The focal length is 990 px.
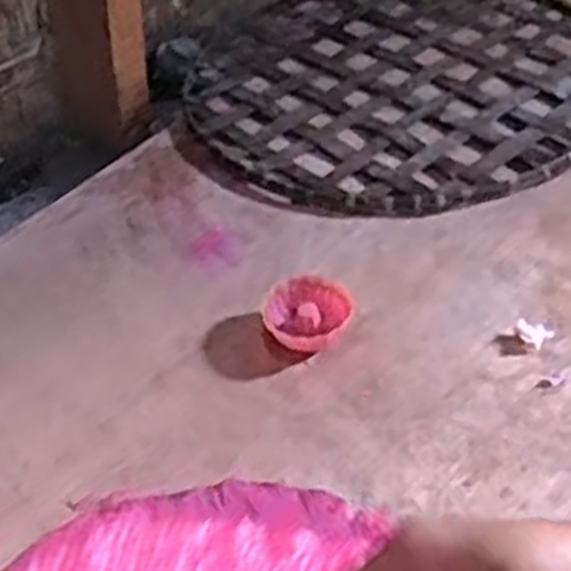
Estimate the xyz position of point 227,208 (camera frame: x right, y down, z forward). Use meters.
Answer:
(-0.047, -0.063, 0.807)

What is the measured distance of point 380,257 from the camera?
2.474ft

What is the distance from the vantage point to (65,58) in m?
0.950

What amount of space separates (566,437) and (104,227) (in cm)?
39.3

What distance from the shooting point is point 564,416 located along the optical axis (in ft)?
2.082

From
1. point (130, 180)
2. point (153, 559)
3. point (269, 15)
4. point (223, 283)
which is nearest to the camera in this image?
point (153, 559)

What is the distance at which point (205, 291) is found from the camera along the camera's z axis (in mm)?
740

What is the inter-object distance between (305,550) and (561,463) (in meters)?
0.181

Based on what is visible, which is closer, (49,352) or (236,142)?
(49,352)

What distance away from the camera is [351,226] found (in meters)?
0.782

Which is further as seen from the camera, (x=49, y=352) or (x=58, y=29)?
(x=58, y=29)

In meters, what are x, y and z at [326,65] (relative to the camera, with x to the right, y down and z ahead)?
(0.039, -0.210, 0.952)

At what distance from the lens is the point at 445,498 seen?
0.601m

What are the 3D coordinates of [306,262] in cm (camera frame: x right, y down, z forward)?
(1.6, -1.7, 75.1)

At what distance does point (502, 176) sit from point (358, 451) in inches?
11.47

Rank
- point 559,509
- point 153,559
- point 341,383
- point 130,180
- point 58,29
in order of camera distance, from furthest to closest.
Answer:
point 58,29 > point 130,180 > point 341,383 > point 559,509 > point 153,559

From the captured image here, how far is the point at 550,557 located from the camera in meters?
0.318

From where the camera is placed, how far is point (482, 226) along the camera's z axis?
772 mm

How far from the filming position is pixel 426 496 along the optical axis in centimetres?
60.3

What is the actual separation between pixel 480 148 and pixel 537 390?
0.260 metres

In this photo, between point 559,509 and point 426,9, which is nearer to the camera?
point 559,509

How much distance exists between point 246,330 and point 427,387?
0.441 ft

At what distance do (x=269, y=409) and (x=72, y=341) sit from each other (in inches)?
6.23
